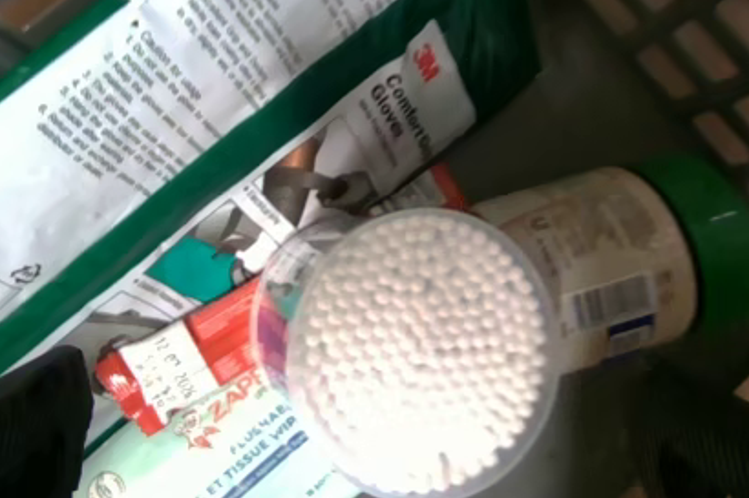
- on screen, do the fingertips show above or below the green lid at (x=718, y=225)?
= below
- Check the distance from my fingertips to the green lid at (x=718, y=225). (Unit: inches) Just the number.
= 6
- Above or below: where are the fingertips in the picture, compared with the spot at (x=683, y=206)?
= below
